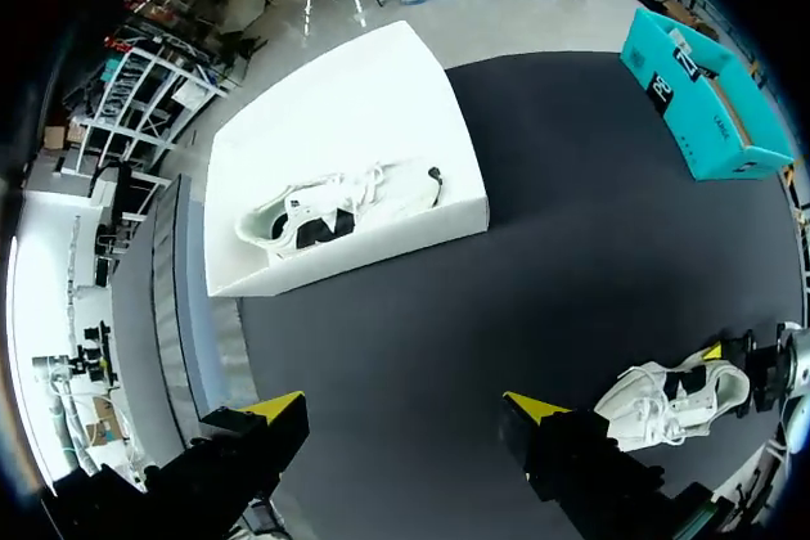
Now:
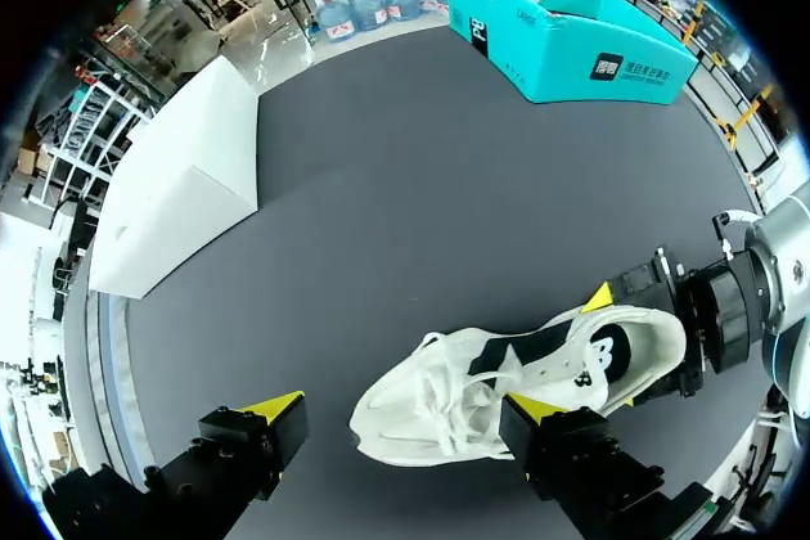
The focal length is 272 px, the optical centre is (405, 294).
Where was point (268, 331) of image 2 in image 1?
[506, 356]
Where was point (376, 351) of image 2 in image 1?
[597, 375]
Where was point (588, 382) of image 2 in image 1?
[710, 407]
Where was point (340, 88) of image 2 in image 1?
[546, 105]
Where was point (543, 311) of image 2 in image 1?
[684, 352]
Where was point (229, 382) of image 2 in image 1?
[446, 400]
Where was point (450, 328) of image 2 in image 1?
[641, 360]
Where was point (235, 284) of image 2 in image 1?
[463, 307]
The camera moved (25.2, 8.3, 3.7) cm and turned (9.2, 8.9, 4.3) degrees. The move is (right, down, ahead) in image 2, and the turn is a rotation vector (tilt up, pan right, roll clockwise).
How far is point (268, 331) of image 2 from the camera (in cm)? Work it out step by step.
Match in image 1: (506, 356)
Lens distortion: too large to triangulate
Estimated depth ~ 29.5 cm
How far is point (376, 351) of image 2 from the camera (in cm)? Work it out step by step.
Match in image 1: (597, 375)
Lens distortion: too large to triangulate
Estimated depth ~ 27.0 cm
